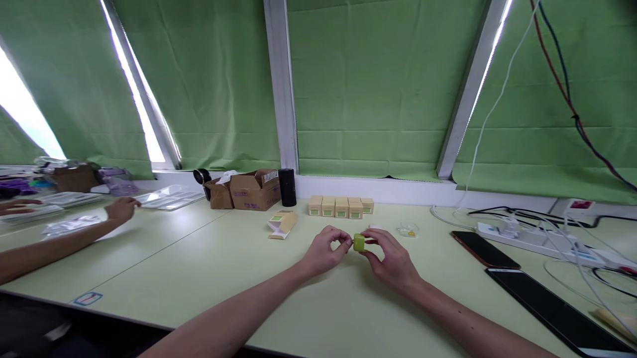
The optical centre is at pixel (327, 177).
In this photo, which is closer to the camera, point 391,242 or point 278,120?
point 391,242

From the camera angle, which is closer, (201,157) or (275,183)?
(275,183)

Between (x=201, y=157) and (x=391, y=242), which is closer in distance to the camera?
(x=391, y=242)

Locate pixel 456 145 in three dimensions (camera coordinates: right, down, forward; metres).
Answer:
(0.562, -0.185, 0.696)

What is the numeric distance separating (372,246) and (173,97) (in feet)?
4.18

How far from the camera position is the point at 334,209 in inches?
24.04

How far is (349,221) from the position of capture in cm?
58.2

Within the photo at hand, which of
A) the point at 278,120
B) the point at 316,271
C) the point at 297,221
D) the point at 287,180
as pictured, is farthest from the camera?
the point at 278,120

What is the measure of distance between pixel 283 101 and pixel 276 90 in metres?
0.06

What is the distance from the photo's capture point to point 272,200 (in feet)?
2.38

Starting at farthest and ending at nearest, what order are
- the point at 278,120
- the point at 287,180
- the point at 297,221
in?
the point at 278,120 > the point at 287,180 > the point at 297,221

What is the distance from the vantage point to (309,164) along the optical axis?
0.85 meters

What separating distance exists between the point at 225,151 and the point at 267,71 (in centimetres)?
57.1

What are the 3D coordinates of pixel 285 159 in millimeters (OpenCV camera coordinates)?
(-217, -121, 816)

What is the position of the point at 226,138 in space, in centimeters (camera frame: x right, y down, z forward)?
(-55.3, -28.2, 86.9)

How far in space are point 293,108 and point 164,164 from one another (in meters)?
1.00

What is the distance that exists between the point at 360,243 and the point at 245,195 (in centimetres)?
52.8

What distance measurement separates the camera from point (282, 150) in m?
0.80

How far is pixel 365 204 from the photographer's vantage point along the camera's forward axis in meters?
0.63

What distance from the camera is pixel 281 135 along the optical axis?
77.5cm

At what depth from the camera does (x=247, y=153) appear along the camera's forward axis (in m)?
0.89

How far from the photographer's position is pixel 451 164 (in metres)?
0.74

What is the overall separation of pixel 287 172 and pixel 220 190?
30.4cm
